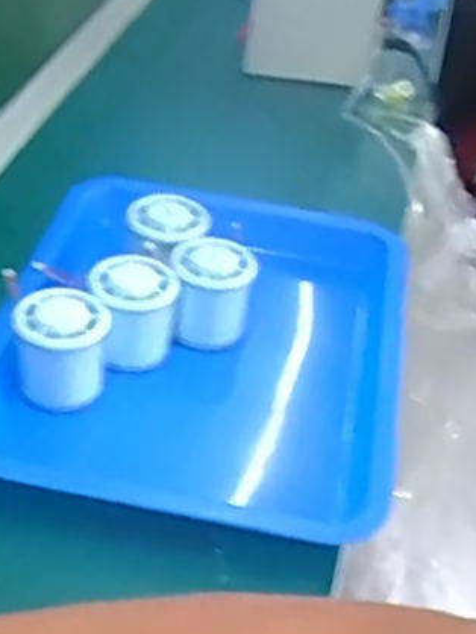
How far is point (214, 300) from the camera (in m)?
0.626
